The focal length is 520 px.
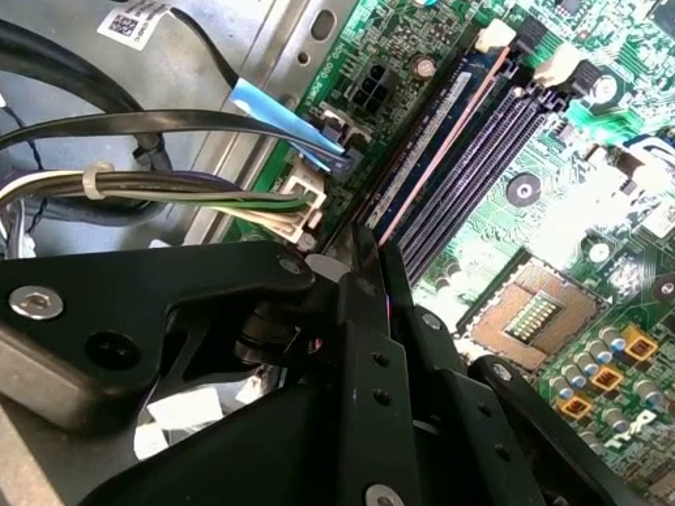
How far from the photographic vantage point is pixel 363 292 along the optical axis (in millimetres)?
120

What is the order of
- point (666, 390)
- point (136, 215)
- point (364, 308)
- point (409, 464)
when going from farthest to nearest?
point (666, 390) → point (136, 215) → point (364, 308) → point (409, 464)

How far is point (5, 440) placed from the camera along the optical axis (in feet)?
0.21

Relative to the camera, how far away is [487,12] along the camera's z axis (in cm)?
15.4

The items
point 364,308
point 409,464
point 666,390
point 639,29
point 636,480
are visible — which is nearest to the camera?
point 409,464

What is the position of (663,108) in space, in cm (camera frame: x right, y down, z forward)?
(10.7, -4.7, 16.7)

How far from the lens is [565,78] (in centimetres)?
14.5

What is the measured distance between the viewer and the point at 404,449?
0.238 feet

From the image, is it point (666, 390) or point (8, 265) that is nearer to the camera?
point (8, 265)

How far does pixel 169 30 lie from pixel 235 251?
10.0cm

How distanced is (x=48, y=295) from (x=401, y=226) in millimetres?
125

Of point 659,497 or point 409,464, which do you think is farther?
point 659,497

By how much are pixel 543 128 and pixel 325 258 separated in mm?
91

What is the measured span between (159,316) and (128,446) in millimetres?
19

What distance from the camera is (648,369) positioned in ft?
0.71

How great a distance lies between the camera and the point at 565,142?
0.563ft

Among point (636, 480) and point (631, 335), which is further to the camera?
point (636, 480)

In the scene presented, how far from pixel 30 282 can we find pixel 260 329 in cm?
4.7

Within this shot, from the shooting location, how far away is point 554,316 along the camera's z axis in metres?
0.20

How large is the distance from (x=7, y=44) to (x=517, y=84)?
13.6 centimetres

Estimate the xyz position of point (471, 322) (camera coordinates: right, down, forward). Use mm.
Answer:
(53, 28, 202)

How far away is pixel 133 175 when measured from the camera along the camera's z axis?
120 millimetres

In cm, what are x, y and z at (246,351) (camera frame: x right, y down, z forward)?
(-2.0, 2.1, 11.1)
